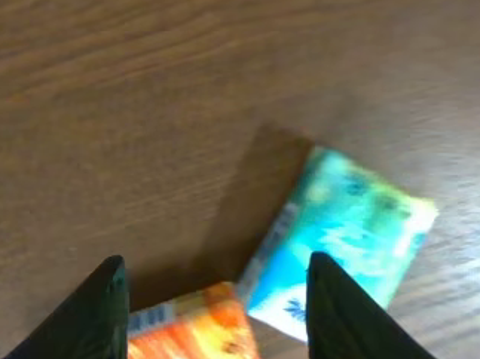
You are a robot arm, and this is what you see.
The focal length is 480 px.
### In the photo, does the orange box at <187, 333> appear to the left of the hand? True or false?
True

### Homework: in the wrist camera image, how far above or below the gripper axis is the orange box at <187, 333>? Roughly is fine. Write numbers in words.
Ninety millimetres down

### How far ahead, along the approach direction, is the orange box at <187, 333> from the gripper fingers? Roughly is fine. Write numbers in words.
Sixty millimetres

